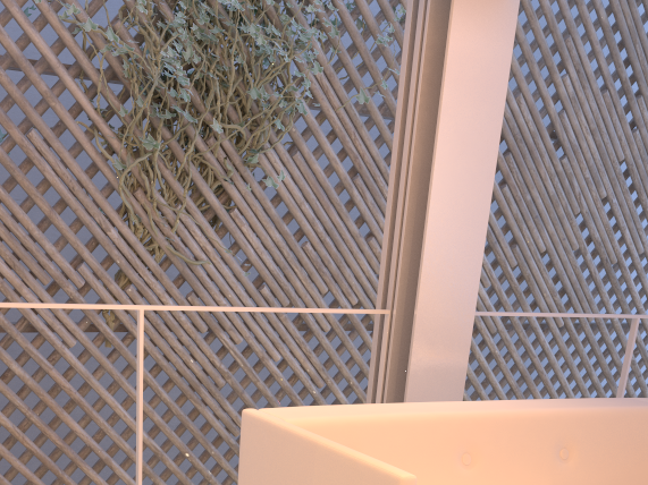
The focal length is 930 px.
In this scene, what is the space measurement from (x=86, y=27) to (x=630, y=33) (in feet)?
8.13

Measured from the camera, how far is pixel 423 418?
1651 millimetres

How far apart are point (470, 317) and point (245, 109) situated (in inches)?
67.4

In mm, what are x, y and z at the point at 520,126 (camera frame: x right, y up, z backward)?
(784, 415, -4391)

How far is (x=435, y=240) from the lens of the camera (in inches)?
82.1

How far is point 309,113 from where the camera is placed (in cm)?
379

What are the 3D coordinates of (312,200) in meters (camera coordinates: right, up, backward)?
(-0.04, 0.14, -3.81)

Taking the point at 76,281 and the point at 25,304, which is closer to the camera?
the point at 25,304

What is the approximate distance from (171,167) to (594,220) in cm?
211

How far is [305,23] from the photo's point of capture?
3.76 meters

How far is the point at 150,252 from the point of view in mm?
3497

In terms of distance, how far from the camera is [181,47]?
342 centimetres

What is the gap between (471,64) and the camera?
6.90 ft

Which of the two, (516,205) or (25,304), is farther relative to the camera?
(516,205)

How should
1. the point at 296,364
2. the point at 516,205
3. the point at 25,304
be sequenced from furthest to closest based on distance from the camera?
1. the point at 516,205
2. the point at 296,364
3. the point at 25,304

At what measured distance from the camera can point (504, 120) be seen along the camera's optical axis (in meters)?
4.33

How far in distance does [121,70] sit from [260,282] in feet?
2.83

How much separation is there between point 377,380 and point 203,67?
164 cm

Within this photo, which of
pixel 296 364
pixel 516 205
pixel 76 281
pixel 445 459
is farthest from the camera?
pixel 516 205

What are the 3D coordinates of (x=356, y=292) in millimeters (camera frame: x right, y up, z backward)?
(133, -192, -3958)

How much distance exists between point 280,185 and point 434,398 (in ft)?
5.72

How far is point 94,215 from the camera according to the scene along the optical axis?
3318 mm

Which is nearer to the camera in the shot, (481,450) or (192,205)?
(481,450)
